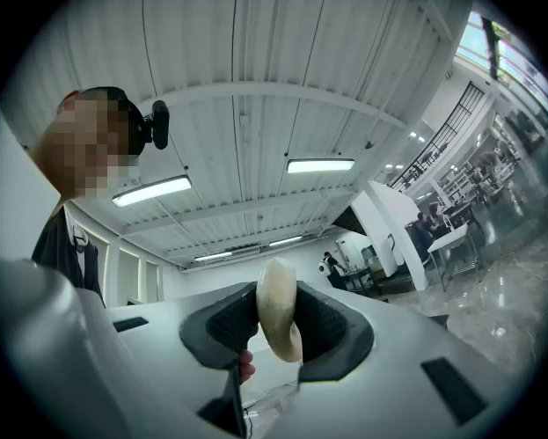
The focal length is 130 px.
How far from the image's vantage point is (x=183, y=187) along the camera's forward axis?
1429mm

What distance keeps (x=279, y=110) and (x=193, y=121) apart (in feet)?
3.131

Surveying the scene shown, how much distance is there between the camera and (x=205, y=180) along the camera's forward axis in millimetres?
1852

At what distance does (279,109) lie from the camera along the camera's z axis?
4.127ft

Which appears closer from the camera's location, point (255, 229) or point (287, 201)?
point (287, 201)

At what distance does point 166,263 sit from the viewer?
3.598 metres

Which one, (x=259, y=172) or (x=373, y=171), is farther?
(x=373, y=171)

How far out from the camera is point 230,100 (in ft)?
3.437

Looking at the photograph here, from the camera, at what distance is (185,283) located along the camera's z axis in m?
4.195

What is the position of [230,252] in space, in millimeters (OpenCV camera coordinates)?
(-1393, 1034, 4060)

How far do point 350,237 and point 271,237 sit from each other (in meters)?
3.775

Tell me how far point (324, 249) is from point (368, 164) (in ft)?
12.631

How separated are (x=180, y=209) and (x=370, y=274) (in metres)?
4.632

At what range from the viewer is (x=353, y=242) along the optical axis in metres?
5.399

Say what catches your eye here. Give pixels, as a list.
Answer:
- soap (278, 306)

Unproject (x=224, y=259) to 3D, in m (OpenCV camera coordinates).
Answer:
(-1.826, 1.504, 4.684)

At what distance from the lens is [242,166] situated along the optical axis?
184.5 cm
